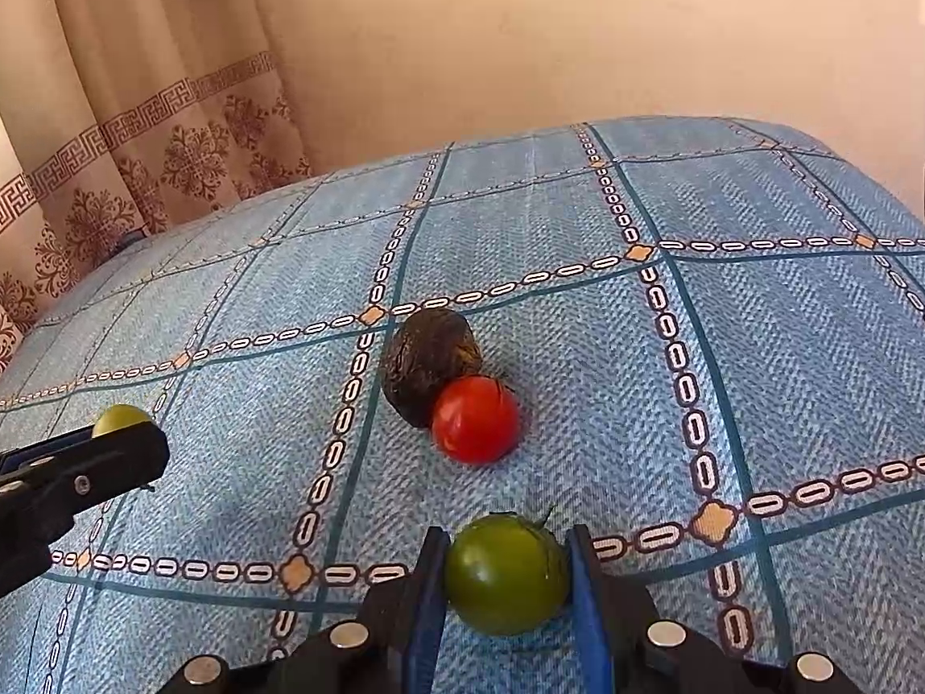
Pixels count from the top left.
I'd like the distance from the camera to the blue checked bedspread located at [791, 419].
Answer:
Approximately 14.0cm.
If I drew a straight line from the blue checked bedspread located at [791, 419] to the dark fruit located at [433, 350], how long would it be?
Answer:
Approximately 11.7cm.
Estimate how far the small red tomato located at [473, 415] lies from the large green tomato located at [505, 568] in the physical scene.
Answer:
Approximately 5.5cm.
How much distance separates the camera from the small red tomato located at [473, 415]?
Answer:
Approximately 14.8cm.
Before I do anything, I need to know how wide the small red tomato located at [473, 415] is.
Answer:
Approximately 2.7cm.
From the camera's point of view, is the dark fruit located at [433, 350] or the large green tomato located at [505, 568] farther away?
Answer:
The dark fruit.
